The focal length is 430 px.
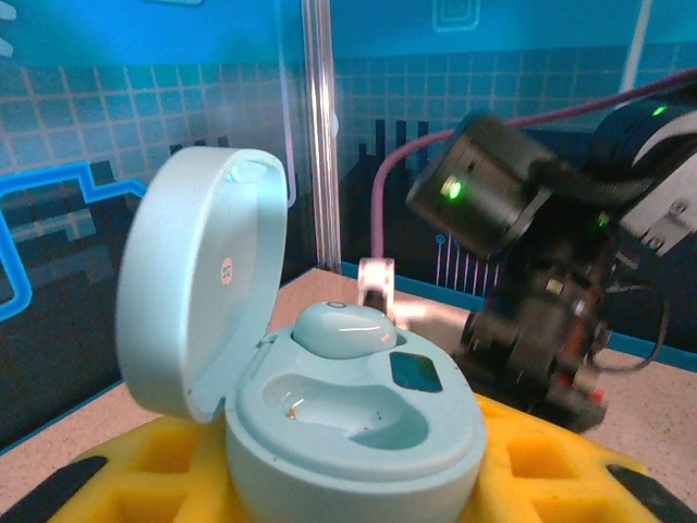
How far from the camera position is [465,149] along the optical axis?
226 mm

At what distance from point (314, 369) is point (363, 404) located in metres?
0.011

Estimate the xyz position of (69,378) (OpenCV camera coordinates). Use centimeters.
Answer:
(-36.7, 15.5, 55.1)

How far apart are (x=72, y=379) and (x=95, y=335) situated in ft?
0.206

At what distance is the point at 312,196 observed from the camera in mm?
878

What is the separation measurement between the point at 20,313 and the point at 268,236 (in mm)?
545

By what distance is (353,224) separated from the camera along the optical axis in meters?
0.896

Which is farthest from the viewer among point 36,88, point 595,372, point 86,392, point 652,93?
point 86,392

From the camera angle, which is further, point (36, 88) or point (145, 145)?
point (145, 145)

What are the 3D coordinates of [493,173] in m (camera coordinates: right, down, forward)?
(0.078, -0.047, 0.227)

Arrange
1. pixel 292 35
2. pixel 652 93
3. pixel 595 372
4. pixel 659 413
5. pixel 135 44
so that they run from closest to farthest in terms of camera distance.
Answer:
pixel 595 372
pixel 652 93
pixel 659 413
pixel 135 44
pixel 292 35

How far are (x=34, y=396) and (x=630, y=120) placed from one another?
66.3cm

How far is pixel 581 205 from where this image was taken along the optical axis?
0.784 feet

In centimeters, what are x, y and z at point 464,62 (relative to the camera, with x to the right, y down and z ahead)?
(17.9, -30.6, 65.1)

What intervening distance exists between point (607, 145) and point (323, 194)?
66.8 cm

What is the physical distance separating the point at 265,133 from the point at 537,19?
0.450 metres

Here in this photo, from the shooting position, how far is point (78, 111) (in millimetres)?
499

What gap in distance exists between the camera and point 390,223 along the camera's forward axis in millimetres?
840

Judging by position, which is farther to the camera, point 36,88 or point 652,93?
point 36,88

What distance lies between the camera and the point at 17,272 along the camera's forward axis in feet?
1.577

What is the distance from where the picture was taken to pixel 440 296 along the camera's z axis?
800mm

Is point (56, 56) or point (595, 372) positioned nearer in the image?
point (595, 372)

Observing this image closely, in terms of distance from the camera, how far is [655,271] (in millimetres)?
600
